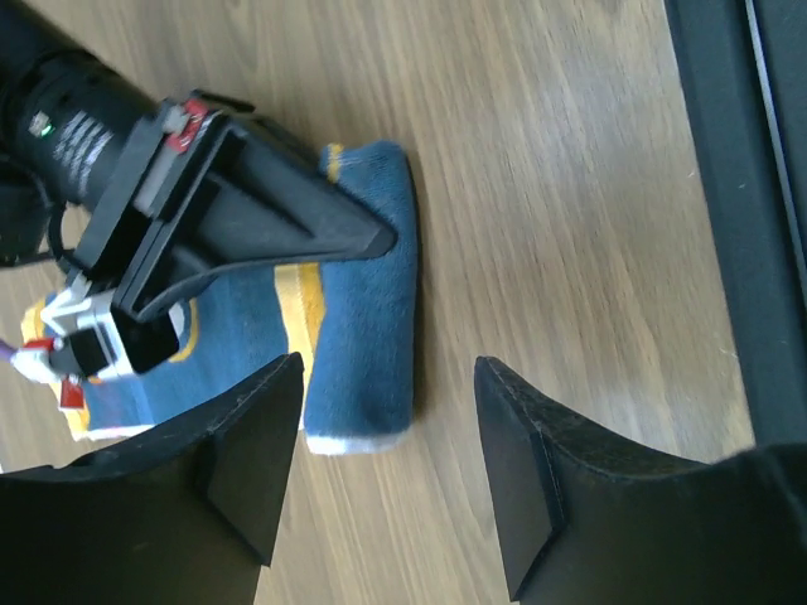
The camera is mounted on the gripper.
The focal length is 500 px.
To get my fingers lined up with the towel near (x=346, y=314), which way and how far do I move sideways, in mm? left by 20
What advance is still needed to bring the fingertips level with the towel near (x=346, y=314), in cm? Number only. 5.0
